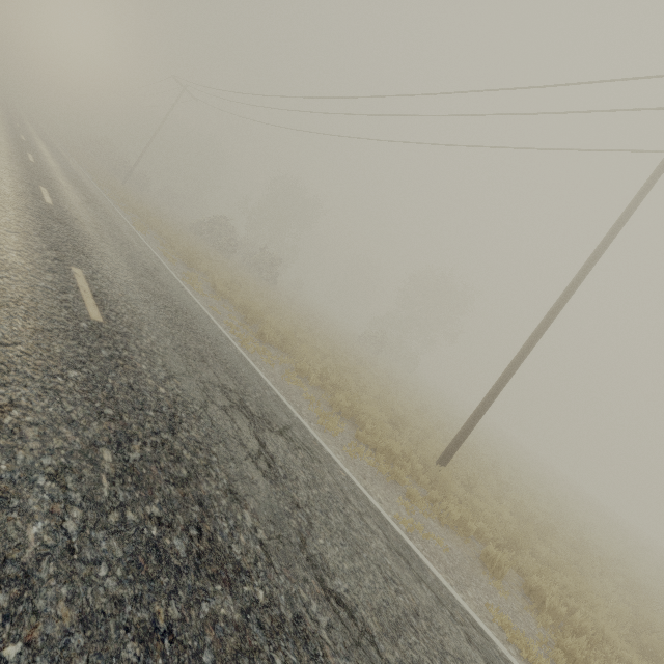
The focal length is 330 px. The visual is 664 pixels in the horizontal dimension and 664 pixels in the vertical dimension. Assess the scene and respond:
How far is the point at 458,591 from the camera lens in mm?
4961

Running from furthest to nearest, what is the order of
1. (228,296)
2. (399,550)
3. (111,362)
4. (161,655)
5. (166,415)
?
1. (228,296)
2. (399,550)
3. (111,362)
4. (166,415)
5. (161,655)

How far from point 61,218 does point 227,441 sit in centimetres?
890

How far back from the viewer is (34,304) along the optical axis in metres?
4.53

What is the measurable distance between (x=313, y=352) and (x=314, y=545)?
33.3 feet

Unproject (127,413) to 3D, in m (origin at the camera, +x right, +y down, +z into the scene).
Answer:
(-2.27, 0.90, 3.68)

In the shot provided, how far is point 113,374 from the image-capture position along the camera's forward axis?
4180 mm

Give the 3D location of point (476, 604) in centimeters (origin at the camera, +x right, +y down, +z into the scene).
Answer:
(218, 410, 500)

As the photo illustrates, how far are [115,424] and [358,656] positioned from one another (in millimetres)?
3079

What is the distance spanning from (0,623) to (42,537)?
1.65 ft

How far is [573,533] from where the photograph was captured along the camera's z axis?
41.7ft

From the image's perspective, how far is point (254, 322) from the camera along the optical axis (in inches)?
496

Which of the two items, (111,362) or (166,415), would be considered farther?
(111,362)

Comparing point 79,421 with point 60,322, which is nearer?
point 79,421

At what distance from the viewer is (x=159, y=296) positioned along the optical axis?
827 cm

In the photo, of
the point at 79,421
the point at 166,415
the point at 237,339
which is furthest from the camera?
the point at 237,339

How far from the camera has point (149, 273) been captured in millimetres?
9719

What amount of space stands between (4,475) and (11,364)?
1480mm

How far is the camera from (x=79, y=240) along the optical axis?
27.2ft

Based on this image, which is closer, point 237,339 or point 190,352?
point 190,352
